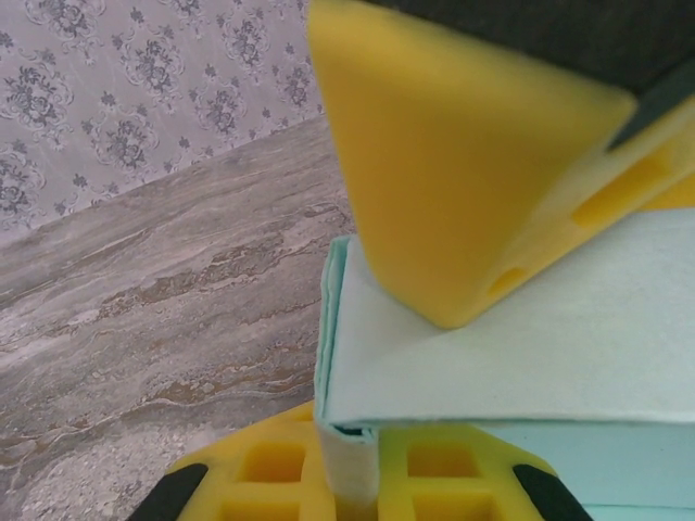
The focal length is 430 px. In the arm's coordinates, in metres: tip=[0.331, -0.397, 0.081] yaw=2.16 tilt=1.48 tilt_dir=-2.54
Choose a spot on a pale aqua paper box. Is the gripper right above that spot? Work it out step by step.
Pale aqua paper box: at (576, 369)
Going straight down, the gripper lands at: (358, 421)
Gap right in the picture ≈ 0.031 m
Gap up in the picture ≈ -0.024 m, after correcting for the viewing angle (in raw pixels, the point is above the landing spot)
Picture right, in the arm's axes = (cos(yaw), sin(yaw)) = (cos(2.16), sin(2.16)) = (-0.556, 0.831)
Picture up, in the arm's axes = (-sin(yaw), cos(yaw)) = (-0.831, -0.556)
Move = gap right · picture right + gap up · picture up = 0.031 · (-0.556, 0.831) + (-0.024) · (-0.831, -0.556) = (0.003, 0.039) m
Goal = tip + move = (0.331, -0.397) + (0.003, 0.039) = (0.334, -0.358) m
Distance to move = √(0.003² + 0.039²) = 0.039 m
Lined up (within 0.02 m)? 0.039 ≥ 0.02, so no
